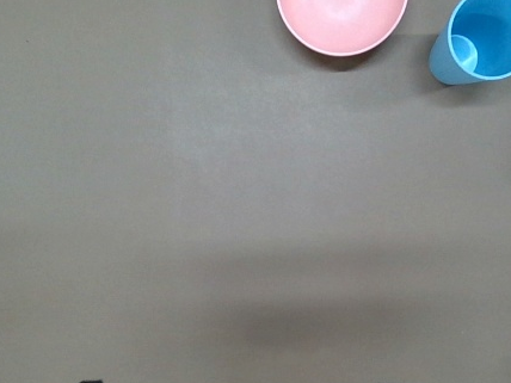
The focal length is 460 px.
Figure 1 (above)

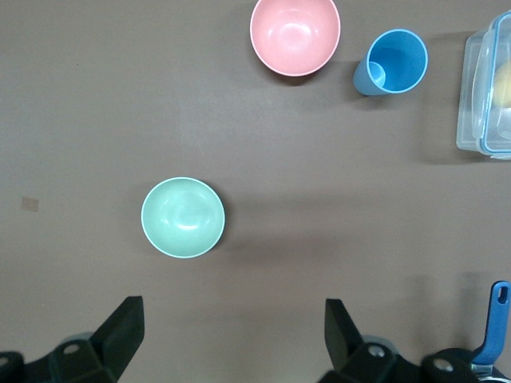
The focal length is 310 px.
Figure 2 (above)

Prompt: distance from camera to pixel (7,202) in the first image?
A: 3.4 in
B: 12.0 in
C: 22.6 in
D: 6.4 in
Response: C: 22.6 in

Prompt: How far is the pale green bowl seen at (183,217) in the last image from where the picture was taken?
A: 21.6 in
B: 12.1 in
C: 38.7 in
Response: A: 21.6 in

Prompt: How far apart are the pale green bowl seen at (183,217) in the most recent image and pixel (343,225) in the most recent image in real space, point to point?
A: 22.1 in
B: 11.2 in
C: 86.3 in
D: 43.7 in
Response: B: 11.2 in

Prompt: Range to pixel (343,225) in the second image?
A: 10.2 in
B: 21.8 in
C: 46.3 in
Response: B: 21.8 in

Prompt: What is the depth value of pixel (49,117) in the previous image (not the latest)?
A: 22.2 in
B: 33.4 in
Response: A: 22.2 in

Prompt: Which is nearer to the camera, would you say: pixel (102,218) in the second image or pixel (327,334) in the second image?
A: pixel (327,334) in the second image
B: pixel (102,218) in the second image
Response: A: pixel (327,334) in the second image

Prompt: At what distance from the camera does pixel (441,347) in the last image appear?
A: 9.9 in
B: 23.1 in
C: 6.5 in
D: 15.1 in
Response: B: 23.1 in

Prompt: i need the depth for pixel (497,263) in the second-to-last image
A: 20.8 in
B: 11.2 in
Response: A: 20.8 in

